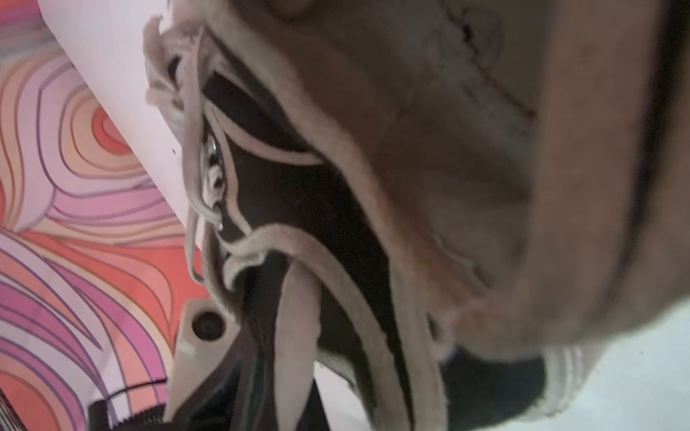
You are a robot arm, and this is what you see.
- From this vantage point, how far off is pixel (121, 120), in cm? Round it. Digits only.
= 43
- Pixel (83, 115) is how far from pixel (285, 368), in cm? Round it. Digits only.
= 62
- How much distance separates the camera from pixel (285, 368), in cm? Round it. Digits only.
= 9
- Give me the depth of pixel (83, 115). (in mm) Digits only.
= 501
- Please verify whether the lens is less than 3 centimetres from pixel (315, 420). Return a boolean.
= False
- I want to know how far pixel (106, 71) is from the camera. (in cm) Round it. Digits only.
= 37
